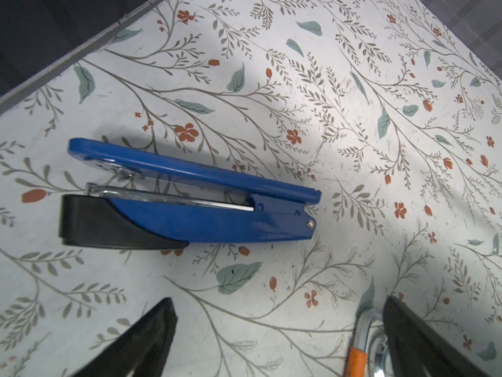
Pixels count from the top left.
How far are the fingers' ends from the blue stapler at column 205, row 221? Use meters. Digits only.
0.064
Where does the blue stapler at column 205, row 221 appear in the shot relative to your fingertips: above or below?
above
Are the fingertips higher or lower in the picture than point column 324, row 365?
higher
